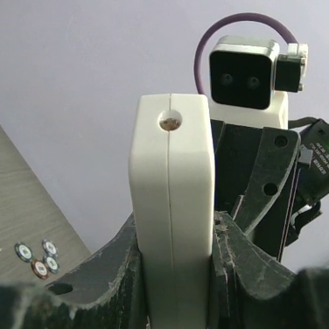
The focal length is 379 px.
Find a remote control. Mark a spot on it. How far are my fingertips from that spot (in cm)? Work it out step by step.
Where the fingertips would meet: pixel (182, 215), depth ~ 14.9 cm
Remote control: pixel (170, 177), depth ~ 8.4 cm
Ahead = object depth - fingertip depth = 8.4 - 14.9 = -6.5 cm
Right of the fingertips ~ -0.1 cm
Down from the fingertips ~ -1.7 cm
Straight-line distance = sqrt(ahead**2 + right**2 + down**2) = sqrt((-6.5)**2 + (-0.1)**2 + (-1.7)**2) = 6.7 cm
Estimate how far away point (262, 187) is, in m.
0.21
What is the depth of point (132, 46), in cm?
88.5
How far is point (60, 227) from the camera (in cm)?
82.1
